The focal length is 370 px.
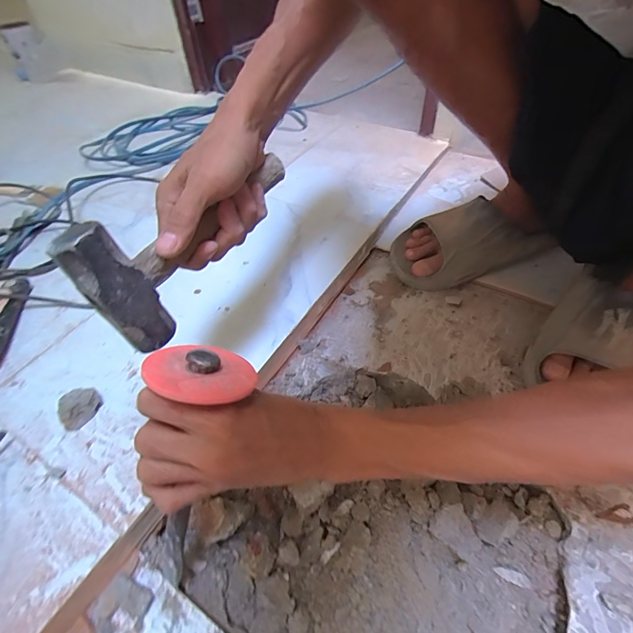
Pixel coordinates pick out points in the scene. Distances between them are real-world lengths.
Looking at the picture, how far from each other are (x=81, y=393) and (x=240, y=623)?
274mm

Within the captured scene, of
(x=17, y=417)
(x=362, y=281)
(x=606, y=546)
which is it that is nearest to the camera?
(x=606, y=546)

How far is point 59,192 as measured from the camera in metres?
0.687

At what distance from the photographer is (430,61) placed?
13.48 inches

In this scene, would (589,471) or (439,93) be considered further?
(439,93)

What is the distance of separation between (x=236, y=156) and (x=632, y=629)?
499 millimetres

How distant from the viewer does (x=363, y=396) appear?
1.507 feet

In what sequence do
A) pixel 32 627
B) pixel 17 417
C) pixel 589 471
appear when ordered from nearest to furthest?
pixel 589 471 < pixel 32 627 < pixel 17 417

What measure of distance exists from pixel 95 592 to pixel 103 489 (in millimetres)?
81

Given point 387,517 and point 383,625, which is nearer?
point 383,625

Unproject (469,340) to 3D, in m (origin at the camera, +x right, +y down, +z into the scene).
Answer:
(0.204, 0.032, 0.493)

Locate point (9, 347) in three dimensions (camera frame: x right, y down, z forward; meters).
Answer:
(-0.379, 0.039, 0.458)

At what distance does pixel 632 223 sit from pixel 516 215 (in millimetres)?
148

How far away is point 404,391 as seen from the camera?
469 mm

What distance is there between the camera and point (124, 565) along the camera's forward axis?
33.5 centimetres

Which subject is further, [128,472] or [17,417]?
[17,417]

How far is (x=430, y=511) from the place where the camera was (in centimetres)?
35.6

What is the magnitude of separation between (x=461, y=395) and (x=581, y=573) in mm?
185

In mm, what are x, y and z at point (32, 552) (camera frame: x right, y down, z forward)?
(-244, 203, 318)

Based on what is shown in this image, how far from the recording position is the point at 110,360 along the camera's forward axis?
44.9 centimetres

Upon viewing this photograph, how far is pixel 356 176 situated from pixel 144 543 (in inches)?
26.05

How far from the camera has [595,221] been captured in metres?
0.420

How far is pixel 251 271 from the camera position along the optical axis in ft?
1.793
